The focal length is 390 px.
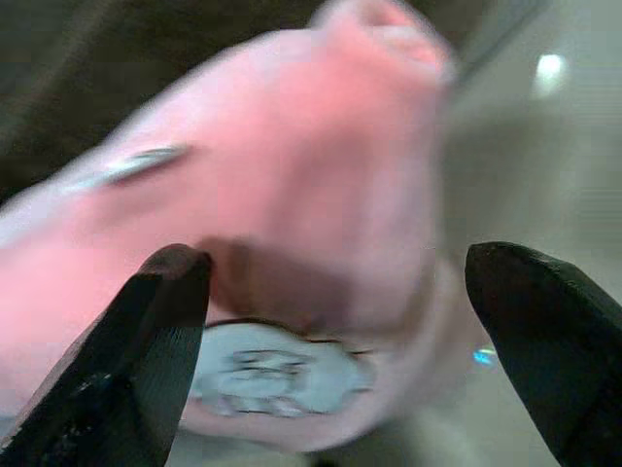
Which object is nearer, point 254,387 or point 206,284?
point 206,284

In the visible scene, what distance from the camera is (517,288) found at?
3.31 inches

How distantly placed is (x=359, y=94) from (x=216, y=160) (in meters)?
0.040

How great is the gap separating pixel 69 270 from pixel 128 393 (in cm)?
5.9

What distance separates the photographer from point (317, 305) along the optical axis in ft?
0.371

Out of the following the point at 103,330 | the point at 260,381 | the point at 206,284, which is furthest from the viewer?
the point at 260,381

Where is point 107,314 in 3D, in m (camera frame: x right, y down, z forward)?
(-0.035, 0.015, 0.068)

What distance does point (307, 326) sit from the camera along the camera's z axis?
0.379 ft

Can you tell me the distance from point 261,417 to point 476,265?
0.090m

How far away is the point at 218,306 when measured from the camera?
109mm

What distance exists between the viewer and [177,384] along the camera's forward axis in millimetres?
79

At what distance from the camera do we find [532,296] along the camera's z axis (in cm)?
7.9

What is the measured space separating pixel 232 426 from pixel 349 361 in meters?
0.049

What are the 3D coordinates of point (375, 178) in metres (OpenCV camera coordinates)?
(0.017, -0.013, 0.102)

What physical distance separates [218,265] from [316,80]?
0.055m

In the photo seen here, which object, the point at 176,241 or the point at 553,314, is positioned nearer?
the point at 553,314

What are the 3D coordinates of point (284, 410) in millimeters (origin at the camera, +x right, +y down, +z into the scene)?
(-9, 63, 137)

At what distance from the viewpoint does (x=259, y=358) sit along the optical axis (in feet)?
0.388

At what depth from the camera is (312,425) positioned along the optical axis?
14.9 centimetres

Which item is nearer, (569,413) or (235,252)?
(569,413)

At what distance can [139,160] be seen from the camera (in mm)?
102

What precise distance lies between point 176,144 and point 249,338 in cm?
5.7

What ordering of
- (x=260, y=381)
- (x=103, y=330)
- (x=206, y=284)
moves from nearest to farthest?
1. (x=103, y=330)
2. (x=206, y=284)
3. (x=260, y=381)
